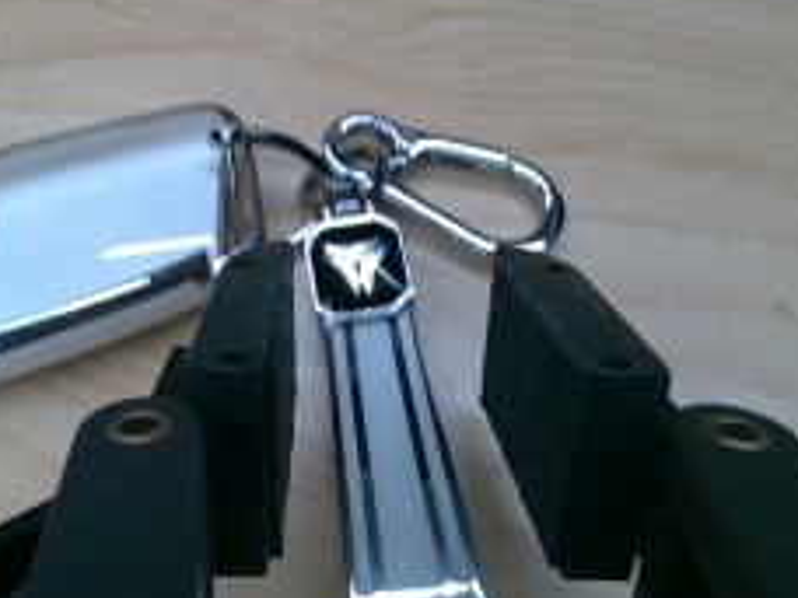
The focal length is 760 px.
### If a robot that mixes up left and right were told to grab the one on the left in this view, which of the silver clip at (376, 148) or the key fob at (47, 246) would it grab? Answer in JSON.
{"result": "the silver clip"}

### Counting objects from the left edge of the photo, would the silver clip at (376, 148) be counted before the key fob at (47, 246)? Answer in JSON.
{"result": "no"}

